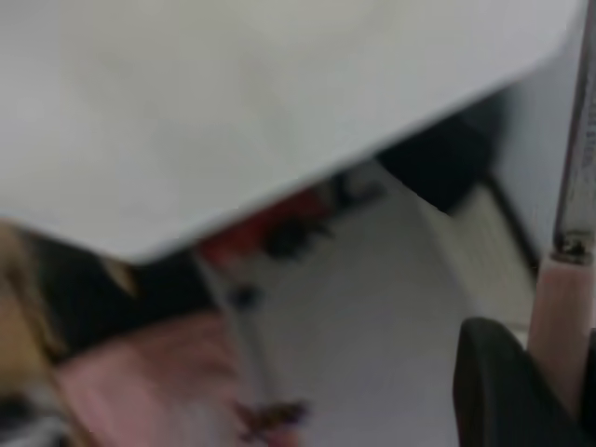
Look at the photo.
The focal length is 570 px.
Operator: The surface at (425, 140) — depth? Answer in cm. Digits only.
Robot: 113.4
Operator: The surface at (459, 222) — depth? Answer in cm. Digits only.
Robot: 132.6
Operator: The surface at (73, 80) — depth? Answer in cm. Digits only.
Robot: 39.5
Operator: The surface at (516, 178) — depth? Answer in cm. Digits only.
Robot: 112.4
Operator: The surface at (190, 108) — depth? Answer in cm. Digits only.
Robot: 48.5
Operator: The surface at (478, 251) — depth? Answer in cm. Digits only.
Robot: 129.6
